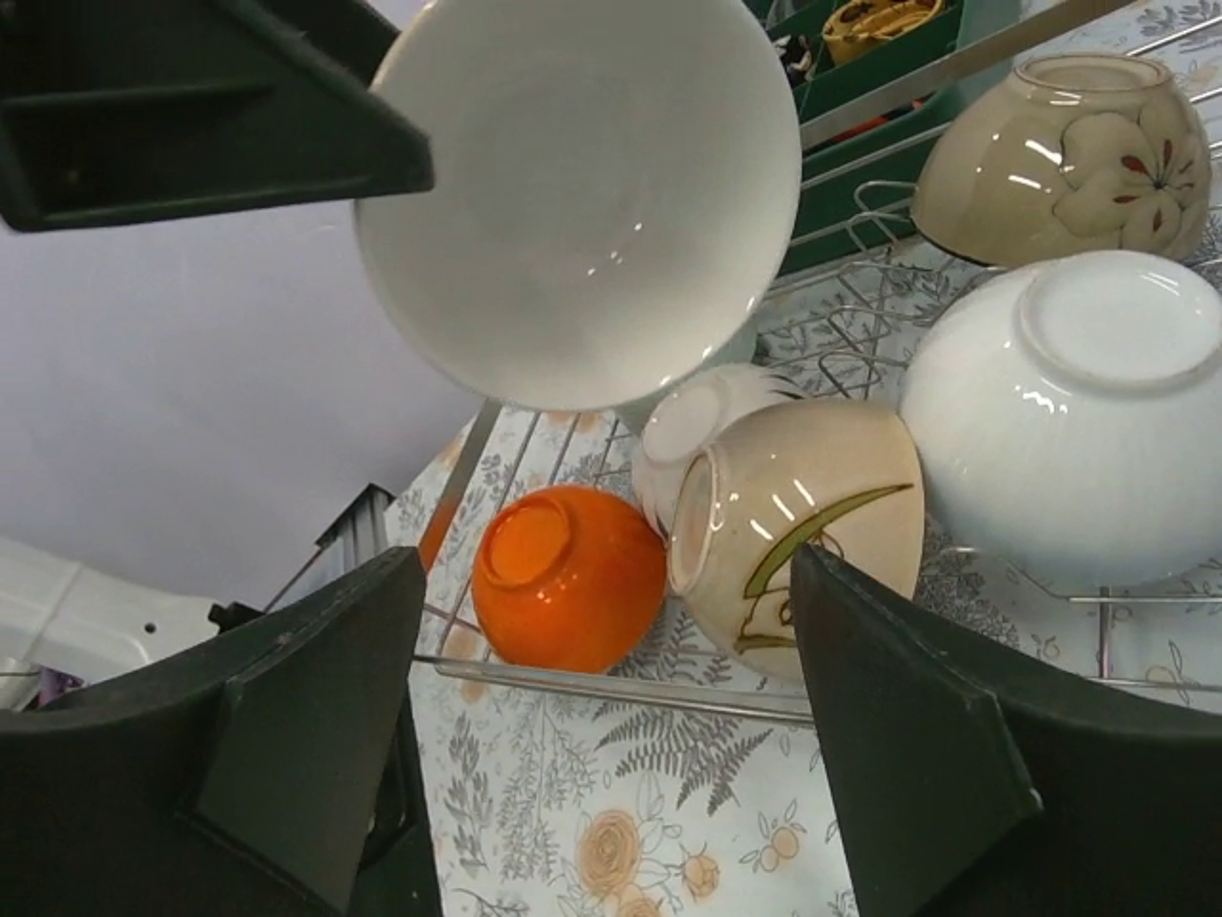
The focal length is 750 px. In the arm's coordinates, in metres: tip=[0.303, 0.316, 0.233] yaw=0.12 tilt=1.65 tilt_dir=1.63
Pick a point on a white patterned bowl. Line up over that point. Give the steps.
White patterned bowl: pixel (718, 396)
Going straight down, the gripper lands at: (986, 854)
Gap right in the image ≈ -0.033 m
Gap up in the image ≈ 0.200 m
Image right, in the arm's axes = (cos(yaw), sin(yaw)) = (cos(0.12), sin(0.12)) = (0.993, 0.120)
Image up, in the arm's axes = (-sin(yaw), cos(yaw)) = (-0.120, 0.993)
Move = gap right × image right + gap up × image up = -0.033 × (0.993, 0.120) + 0.200 × (-0.120, 0.993) = (-0.057, 0.195) m
Goal = tip + move = (0.303, 0.316) + (-0.057, 0.195) = (0.246, 0.511) m
Distance to move = √((-0.057)² + 0.195²) = 0.203 m
Lined up already (within 0.02 m)? 0.203 ≥ 0.02, so no
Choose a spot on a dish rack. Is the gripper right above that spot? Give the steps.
Dish rack: pixel (842, 325)
Going straight down, the gripper lands at: (986, 854)
Gap right in the image ≈ 0.020 m, after correcting for the viewing angle (in raw pixels, the point is left of the landing spot)
Gap up in the image ≈ 0.302 m
Image right, in the arm's axes = (cos(yaw), sin(yaw)) = (cos(0.12), sin(0.12)) = (0.993, 0.120)
Image up, in the arm's axes = (-sin(yaw), cos(yaw)) = (-0.120, 0.993)
Move = gap right × image right + gap up × image up = 0.020 × (0.993, 0.120) + 0.302 × (-0.120, 0.993) = (-0.016, 0.302) m
Goal = tip + move = (0.303, 0.316) + (-0.016, 0.302) = (0.287, 0.618) m
Distance to move = √((-0.016)² + 0.302²) = 0.302 m
Lined up (within 0.02 m)? 0.302 ≥ 0.02, so no
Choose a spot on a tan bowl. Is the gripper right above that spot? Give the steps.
Tan bowl: pixel (821, 469)
Going straight down, the gripper lands at: (986, 854)
Gap right in the image ≈ 0.019 m, after correcting for the viewing angle (in raw pixels, the point is left of the landing spot)
Gap up in the image ≈ 0.087 m
Image right, in the arm's axes = (cos(yaw), sin(yaw)) = (cos(0.12), sin(0.12)) = (0.993, 0.120)
Image up, in the arm's axes = (-sin(yaw), cos(yaw)) = (-0.120, 0.993)
Move = gap right × image right + gap up × image up = 0.019 × (0.993, 0.120) + 0.087 × (-0.120, 0.993) = (0.008, 0.089) m
Goal = tip + move = (0.303, 0.316) + (0.008, 0.089) = (0.311, 0.405) m
Distance to move = √(0.008² + 0.089²) = 0.089 m
Lined up (within 0.02 m)? 0.089 ≥ 0.02, so no
